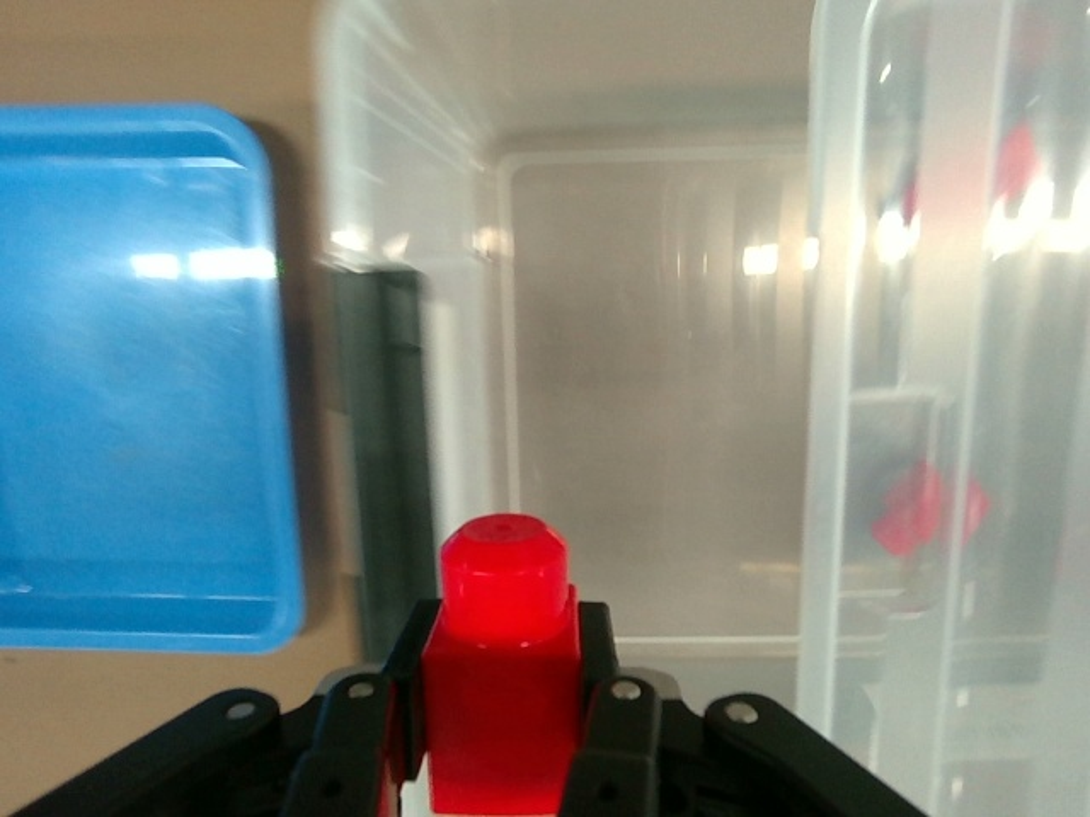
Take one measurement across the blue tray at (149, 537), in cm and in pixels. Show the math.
True span ≈ 33.2 cm
Edges: (151, 106), (151, 649)
Span in the image = 649 − 106 = 543 px
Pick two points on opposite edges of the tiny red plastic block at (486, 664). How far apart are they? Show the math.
True span ≈ 3.0 cm
Edges: (423, 664), (579, 664)
Span in the image = 579 − 423 = 156 px
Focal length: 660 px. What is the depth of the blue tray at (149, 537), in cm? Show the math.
Distance = focal length × true span / span in the image = 660 × 33.2 / 543 = 40.4 cm
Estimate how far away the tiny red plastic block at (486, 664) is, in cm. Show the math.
Distance = focal length × true span / span in the image = 660 × 3.0 / 156 = 12.7 cm
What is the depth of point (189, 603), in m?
0.443
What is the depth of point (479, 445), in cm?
41.0
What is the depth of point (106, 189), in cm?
39.3
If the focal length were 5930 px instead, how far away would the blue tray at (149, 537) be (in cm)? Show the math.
Distance = focal length × true span / span in the image = 5930 × 33.2 / 543 = 362.6 cm
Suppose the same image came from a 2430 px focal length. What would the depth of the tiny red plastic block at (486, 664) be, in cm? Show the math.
Distance = focal length × true span / span in the image = 2430 × 3.0 / 156 = 46.7 cm
